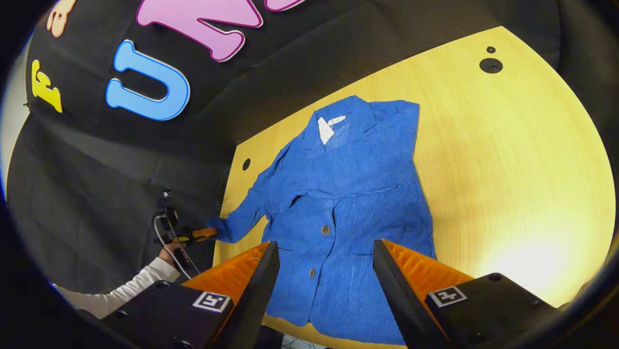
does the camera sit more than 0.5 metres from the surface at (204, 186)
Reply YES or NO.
YES

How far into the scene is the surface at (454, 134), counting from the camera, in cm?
I'd estimate 31.5 centimetres.

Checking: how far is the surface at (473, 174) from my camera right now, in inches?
Approximately 10.7 inches.

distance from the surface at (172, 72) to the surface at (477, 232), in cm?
Roughly 75.0 centimetres.

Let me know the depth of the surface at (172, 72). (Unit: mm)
Roughly 427 millimetres from the viewpoint.

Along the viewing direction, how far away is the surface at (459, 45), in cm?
I'd estimate 33.9 centimetres.

